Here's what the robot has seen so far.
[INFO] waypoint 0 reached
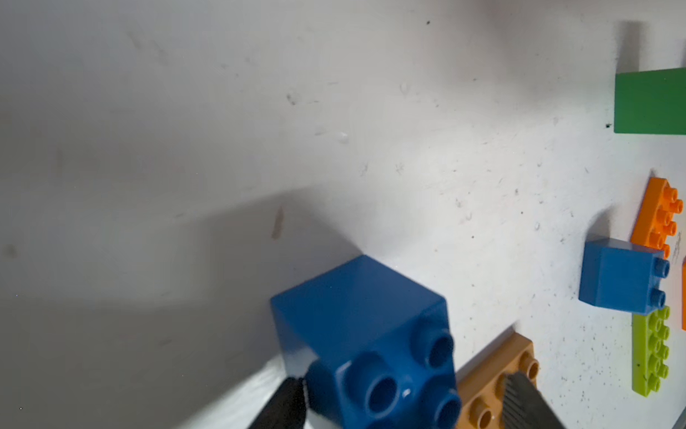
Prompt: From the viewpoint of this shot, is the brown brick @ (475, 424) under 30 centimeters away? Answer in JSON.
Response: {"answer": true}

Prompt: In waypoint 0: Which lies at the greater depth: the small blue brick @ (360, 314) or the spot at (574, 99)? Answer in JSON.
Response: {"answer": "spot at (574, 99)"}

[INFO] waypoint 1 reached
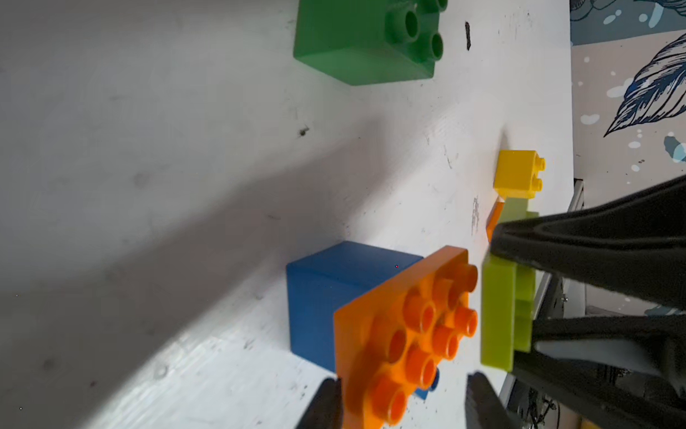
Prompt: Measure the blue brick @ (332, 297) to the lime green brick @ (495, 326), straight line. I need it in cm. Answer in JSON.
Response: {"answer_cm": 5.2}

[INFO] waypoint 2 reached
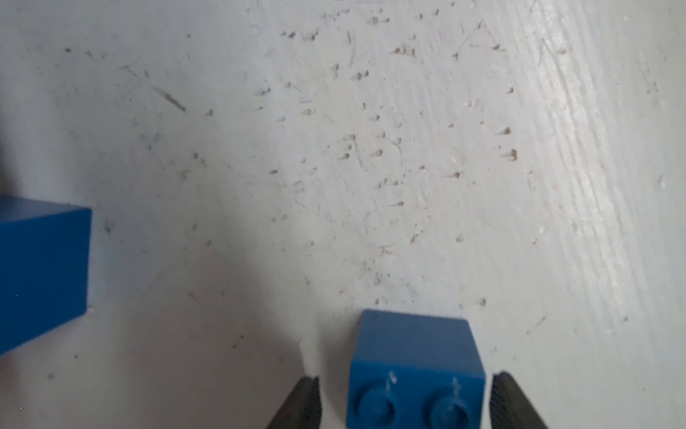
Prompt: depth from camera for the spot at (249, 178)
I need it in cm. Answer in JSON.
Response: {"answer_cm": 11.9}

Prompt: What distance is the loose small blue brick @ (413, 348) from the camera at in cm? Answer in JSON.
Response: {"answer_cm": 9.6}

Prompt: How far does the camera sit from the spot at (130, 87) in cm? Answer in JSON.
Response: {"answer_cm": 12.1}

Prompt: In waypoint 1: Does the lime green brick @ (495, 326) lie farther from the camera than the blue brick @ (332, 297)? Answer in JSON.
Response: {"answer": false}

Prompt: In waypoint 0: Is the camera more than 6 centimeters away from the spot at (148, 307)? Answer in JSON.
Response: {"answer": true}

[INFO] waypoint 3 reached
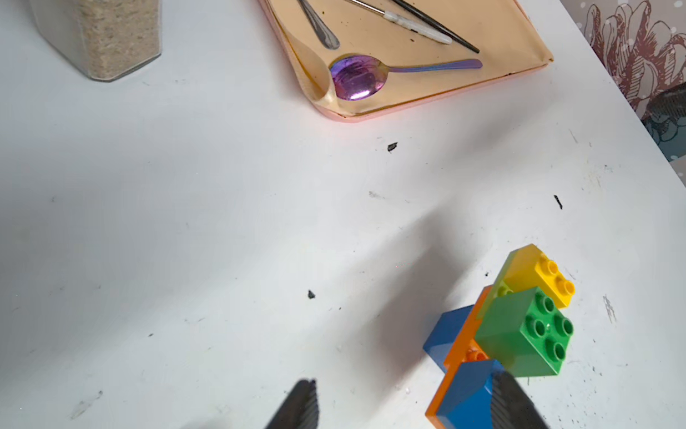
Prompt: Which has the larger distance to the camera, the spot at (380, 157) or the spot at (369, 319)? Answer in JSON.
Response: {"answer": "spot at (380, 157)"}

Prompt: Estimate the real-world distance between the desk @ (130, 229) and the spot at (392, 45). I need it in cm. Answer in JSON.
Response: {"answer_cm": 26.8}

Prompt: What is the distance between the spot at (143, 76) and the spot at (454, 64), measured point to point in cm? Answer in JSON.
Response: {"answer_cm": 28.9}

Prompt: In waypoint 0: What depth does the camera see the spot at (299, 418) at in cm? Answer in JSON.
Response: {"answer_cm": 9.8}

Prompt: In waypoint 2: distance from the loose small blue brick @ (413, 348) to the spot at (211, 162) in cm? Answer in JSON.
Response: {"answer_cm": 7.8}

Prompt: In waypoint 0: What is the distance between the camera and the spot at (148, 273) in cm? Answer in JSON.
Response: {"answer_cm": 9.4}

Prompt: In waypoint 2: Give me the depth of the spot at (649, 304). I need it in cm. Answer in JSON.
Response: {"answer_cm": 10.1}

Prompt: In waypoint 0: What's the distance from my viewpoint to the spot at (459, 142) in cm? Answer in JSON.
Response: {"answer_cm": 13.2}

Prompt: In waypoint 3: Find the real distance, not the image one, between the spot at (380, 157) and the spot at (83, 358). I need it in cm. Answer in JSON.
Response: {"answer_cm": 21.9}

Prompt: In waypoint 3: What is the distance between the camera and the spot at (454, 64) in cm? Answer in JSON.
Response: {"answer_cm": 38.7}

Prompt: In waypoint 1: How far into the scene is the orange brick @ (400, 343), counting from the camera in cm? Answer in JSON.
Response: {"answer_cm": 10.7}

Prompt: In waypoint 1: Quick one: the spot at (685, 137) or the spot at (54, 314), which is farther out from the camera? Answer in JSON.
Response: {"answer": "spot at (685, 137)"}

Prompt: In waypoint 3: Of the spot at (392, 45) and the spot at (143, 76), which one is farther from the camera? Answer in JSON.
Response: {"answer": "spot at (392, 45)"}

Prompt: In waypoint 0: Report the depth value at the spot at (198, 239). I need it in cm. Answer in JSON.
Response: {"answer_cm": 9.8}

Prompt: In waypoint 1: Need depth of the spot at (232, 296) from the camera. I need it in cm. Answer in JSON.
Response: {"answer_cm": 12.4}

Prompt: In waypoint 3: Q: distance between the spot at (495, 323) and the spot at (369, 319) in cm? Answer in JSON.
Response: {"answer_cm": 9.0}

